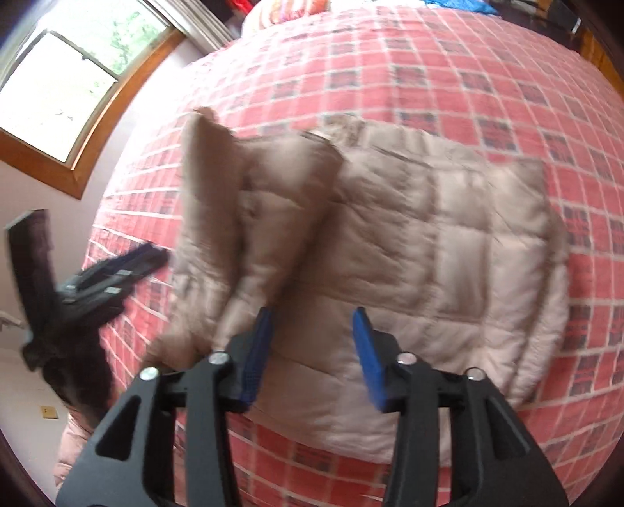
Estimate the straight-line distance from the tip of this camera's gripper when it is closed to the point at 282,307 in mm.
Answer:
59

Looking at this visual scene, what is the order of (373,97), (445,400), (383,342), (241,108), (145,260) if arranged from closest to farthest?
(445,400), (383,342), (145,260), (373,97), (241,108)

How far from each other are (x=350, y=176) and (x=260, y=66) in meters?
0.488

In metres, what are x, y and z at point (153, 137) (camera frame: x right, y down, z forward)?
(-0.494, -0.368, 0.551)

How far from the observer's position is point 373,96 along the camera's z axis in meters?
0.281

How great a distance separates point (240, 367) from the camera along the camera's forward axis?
75 millimetres

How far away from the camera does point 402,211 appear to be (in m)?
0.170

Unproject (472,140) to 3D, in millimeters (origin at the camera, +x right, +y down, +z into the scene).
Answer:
(187, -138, 215)

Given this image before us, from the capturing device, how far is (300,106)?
0.320 m

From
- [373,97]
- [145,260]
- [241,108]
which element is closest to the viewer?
[145,260]

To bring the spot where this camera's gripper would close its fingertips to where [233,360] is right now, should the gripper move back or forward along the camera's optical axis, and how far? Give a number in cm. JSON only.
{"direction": "back", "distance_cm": 5.1}

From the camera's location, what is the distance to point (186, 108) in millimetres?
508

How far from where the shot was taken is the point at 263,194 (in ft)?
0.537

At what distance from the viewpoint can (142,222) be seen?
17.28 inches

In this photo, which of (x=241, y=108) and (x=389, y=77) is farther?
(x=241, y=108)

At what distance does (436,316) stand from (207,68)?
0.919 metres

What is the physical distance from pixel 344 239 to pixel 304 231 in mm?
30

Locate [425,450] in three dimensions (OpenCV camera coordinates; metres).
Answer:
(0.027, 0.047, 0.040)

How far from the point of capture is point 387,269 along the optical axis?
16.3 centimetres

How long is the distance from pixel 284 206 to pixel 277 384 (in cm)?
13.8

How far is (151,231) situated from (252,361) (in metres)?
0.467

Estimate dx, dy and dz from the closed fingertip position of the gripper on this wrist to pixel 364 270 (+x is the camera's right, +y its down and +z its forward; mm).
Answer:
(35, -27, 38)

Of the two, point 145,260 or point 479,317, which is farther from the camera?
point 145,260

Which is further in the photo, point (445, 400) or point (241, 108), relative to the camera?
point (241, 108)

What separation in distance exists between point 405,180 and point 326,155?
0.215 feet

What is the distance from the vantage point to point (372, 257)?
168 millimetres

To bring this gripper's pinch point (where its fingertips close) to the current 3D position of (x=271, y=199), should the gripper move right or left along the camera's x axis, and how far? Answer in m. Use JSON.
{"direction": "left", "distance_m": 0.031}
